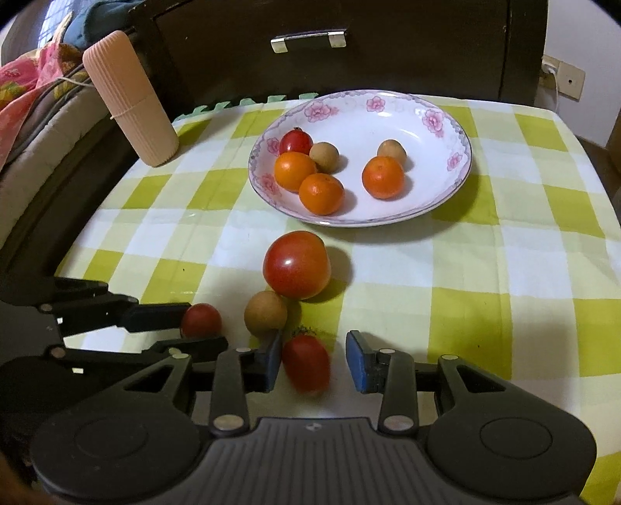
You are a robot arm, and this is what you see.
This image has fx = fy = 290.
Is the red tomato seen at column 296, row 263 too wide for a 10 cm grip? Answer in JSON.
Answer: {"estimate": false}
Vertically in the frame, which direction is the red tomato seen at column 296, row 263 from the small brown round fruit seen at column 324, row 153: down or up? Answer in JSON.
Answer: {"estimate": "down"}
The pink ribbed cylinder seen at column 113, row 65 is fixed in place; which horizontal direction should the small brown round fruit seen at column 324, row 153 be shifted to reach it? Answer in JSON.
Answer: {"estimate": "left"}
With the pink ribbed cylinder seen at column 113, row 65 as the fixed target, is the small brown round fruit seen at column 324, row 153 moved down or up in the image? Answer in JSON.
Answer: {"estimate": "up"}
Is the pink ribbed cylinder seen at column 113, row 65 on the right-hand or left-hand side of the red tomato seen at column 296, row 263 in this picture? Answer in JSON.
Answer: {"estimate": "left"}
